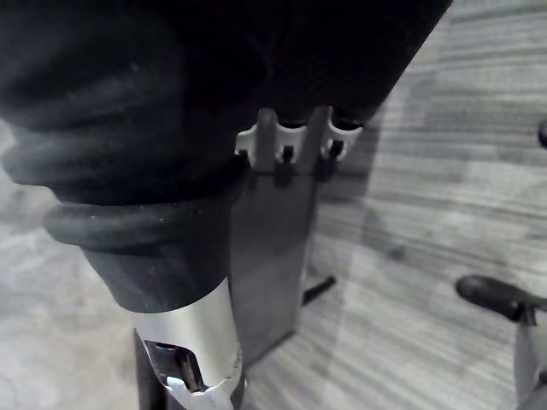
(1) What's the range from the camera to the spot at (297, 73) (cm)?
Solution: 7.6 cm
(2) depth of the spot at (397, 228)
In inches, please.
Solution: 23.7 in
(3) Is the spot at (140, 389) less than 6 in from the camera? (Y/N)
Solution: N
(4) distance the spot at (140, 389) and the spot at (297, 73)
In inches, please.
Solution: 16.6 in
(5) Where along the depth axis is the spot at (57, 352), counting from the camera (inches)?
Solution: 10.1 in
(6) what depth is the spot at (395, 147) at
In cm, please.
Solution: 57.8 cm
